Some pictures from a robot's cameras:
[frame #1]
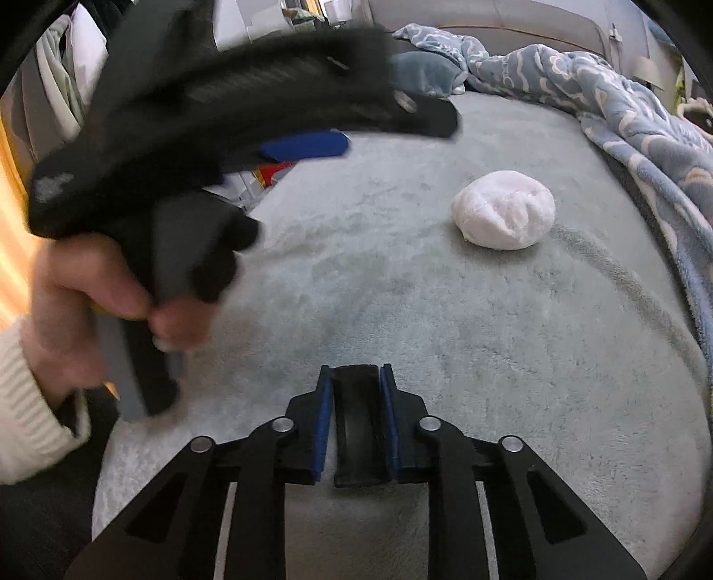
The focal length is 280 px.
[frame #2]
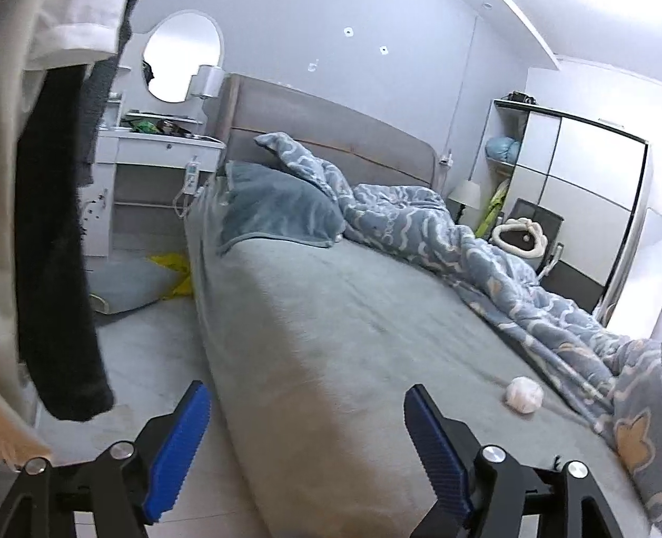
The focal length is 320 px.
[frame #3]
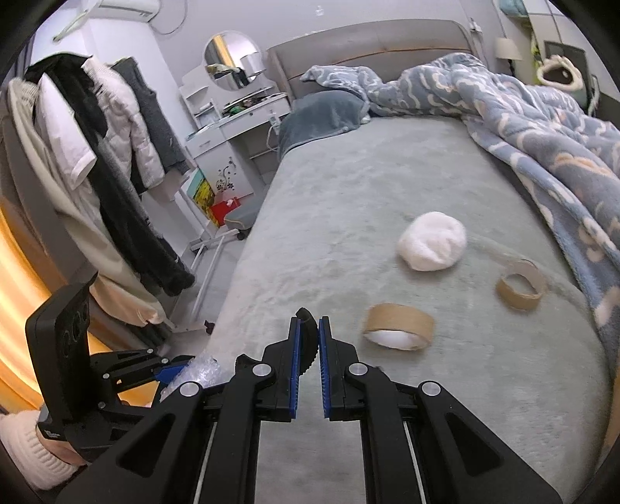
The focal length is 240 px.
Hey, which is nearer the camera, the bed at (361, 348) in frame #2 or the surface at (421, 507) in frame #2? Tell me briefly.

The surface at (421, 507) in frame #2.

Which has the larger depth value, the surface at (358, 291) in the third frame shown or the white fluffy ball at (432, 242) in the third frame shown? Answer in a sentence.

The surface at (358, 291) in the third frame shown lies farther out.

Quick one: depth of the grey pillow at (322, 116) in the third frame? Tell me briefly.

Somewhere near 84.4cm.

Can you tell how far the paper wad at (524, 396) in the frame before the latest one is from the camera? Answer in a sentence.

I'd say 43.4cm.

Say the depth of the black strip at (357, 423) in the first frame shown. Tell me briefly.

Approximately 10.2cm.

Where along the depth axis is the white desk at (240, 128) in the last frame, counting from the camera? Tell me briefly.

Looks like 136.5cm.

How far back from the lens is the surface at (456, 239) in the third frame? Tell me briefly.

Roughly 20.0cm.

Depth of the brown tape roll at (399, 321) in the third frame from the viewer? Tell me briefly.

Estimated at 15.9cm.

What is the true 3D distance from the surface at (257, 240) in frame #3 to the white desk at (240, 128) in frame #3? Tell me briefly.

About 132.3cm.

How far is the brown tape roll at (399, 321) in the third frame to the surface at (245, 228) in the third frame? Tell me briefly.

Roughly 127.9cm.

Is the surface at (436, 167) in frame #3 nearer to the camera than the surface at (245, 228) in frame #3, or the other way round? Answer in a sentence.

The nearer one is the surface at (436, 167) in frame #3.

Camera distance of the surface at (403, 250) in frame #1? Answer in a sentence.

The depth is 18.7cm.

